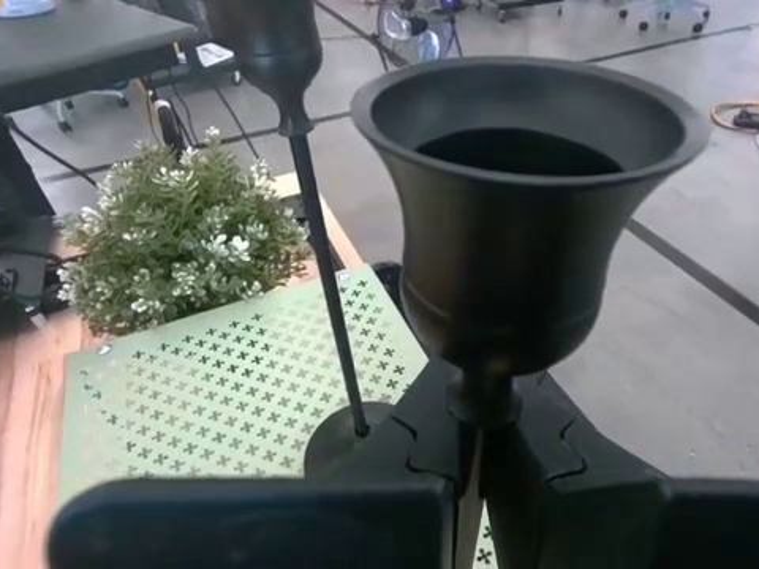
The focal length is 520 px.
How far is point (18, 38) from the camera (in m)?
0.88
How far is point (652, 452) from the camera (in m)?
1.32
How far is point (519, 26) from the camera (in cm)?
400.3
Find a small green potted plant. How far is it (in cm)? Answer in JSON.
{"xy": [187, 237], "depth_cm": 36.9}
